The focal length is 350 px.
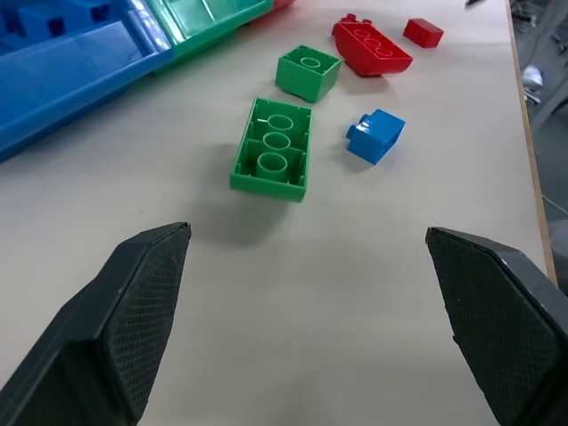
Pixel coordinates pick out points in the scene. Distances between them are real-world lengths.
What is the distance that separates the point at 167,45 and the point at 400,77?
18.3 cm

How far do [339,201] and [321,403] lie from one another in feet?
0.308

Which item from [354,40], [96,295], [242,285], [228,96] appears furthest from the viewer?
[354,40]

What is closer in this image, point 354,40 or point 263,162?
point 263,162

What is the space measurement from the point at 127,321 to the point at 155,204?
99 millimetres

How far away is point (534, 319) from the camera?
0.201 ft

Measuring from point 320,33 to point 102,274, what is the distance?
304 millimetres

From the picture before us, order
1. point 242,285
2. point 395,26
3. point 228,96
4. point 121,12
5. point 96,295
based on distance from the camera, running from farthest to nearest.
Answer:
1. point 395,26
2. point 228,96
3. point 121,12
4. point 242,285
5. point 96,295

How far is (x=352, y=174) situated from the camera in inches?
7.51

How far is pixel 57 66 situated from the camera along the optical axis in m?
0.145

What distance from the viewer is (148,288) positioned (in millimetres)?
71

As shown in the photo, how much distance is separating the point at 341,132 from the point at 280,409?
6.27 inches

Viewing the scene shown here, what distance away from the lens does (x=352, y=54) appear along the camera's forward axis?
0.876 feet

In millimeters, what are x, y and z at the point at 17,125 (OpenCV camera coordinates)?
(-102, -34, 132)

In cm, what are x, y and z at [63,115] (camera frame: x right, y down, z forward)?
(-9.4, -4.2, 14.8)

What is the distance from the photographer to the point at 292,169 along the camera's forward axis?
161 millimetres

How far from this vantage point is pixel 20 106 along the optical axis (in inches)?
5.27

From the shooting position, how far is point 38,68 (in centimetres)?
14.0

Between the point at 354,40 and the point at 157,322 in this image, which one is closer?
the point at 157,322

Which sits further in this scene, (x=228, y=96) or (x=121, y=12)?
(x=228, y=96)

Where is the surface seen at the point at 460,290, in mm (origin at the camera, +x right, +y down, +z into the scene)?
(43, 19, 84)

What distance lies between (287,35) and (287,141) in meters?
0.173

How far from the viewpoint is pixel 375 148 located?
0.193 metres
